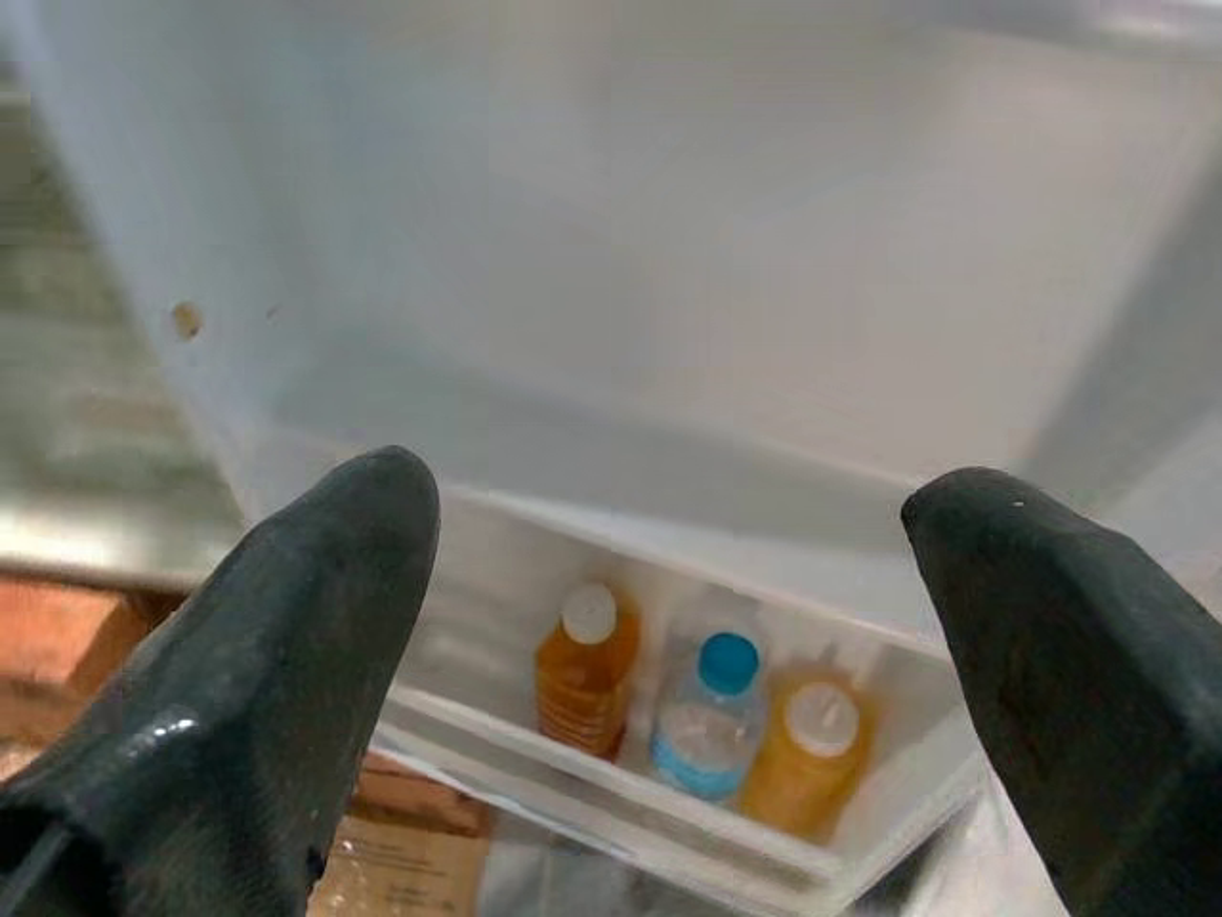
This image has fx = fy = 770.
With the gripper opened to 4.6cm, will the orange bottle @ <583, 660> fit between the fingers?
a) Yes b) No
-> b
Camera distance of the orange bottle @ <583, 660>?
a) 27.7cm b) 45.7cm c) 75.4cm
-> b
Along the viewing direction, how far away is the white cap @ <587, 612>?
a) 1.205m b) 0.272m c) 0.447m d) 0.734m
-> c
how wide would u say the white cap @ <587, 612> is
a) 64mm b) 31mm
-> b
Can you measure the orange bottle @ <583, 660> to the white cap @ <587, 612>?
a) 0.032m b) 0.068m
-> a
